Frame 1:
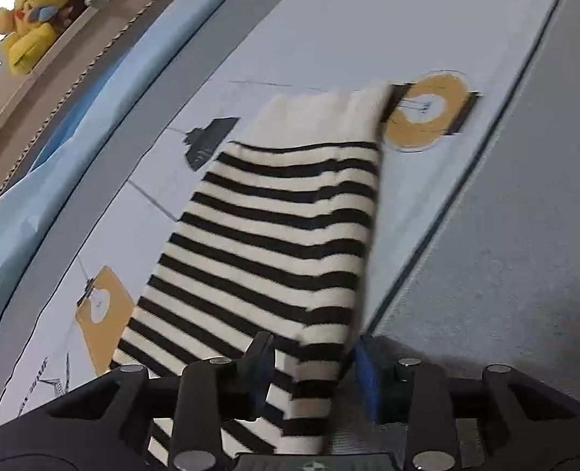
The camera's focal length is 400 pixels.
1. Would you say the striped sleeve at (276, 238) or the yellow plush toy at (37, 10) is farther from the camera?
the yellow plush toy
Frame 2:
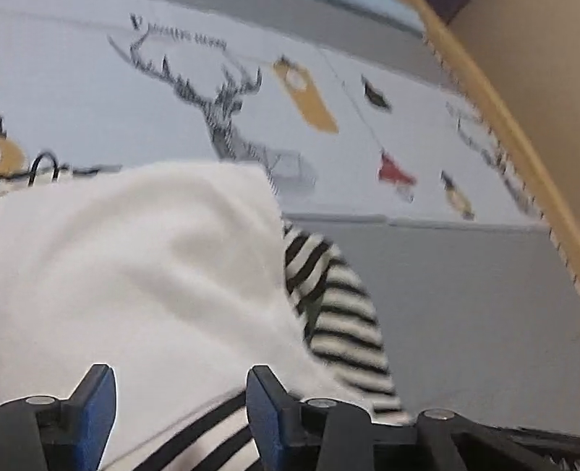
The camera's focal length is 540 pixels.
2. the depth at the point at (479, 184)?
approximately 792 millimetres
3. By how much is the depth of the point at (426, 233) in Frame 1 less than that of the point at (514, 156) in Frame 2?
816 millimetres
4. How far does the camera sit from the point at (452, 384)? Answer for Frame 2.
approximately 462 millimetres
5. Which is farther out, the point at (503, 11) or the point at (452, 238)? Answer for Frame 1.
the point at (503, 11)
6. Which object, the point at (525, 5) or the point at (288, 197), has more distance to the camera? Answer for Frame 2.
the point at (525, 5)
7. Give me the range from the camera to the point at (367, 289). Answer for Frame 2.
approximately 467 millimetres
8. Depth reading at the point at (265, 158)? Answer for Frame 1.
approximately 242 millimetres
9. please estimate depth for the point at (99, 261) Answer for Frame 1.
approximately 338 millimetres
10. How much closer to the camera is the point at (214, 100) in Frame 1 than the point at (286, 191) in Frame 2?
119 millimetres
